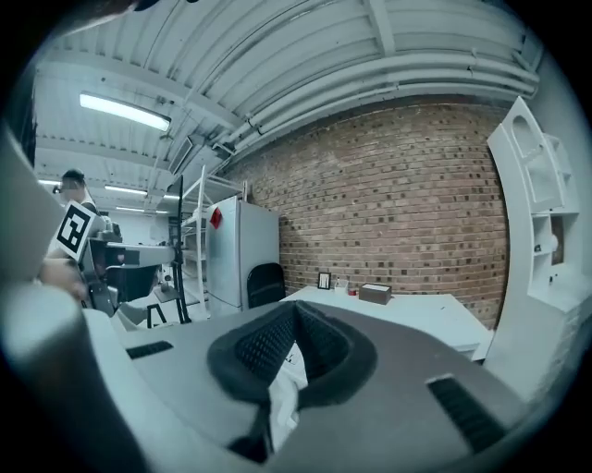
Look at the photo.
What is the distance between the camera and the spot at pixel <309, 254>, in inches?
It's about 51.0 inches away.
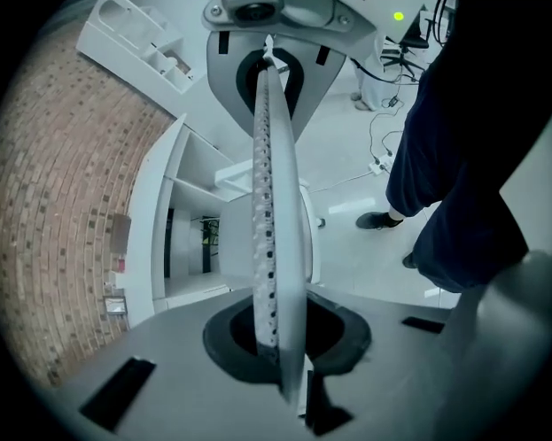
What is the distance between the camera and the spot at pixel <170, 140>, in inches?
It's about 18.5 inches away.
